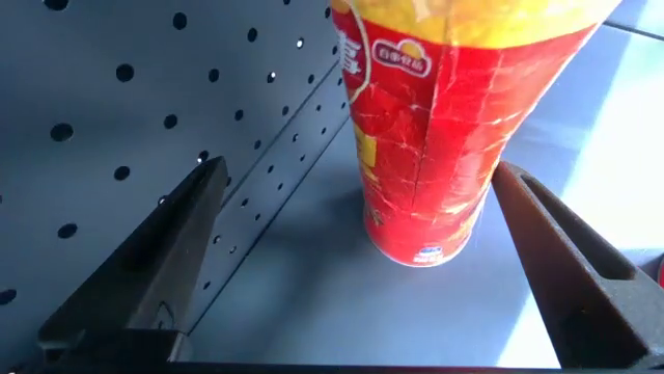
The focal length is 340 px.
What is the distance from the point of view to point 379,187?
14.7cm

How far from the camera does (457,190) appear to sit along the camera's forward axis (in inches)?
5.17

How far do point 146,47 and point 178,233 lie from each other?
0.059 m

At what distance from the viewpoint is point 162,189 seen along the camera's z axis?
133 millimetres

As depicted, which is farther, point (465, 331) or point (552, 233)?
point (465, 331)

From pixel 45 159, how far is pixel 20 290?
43 mm

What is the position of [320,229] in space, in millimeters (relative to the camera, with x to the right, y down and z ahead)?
(-8, 25, 221)

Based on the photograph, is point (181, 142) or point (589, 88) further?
point (589, 88)

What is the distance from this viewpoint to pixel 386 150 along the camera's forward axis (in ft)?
0.397

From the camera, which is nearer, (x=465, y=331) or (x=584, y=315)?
(x=584, y=315)

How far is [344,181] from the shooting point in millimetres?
235

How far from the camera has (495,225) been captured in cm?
21.3

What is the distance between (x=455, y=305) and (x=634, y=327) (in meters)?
0.135

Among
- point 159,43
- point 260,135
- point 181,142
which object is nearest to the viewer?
point 159,43

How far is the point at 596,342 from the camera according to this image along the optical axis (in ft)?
0.246

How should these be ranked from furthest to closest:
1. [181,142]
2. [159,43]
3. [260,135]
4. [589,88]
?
[589,88] > [260,135] > [181,142] > [159,43]

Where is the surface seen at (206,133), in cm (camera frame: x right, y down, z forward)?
(-5.1, -2.3, 14.1)

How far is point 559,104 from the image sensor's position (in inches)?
9.95

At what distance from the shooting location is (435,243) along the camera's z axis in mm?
176

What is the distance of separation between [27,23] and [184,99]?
0.049 m

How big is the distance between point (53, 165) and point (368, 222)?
0.148 metres

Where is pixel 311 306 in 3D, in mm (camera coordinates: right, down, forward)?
(-12, 68, 202)

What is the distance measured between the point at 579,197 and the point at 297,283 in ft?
0.607
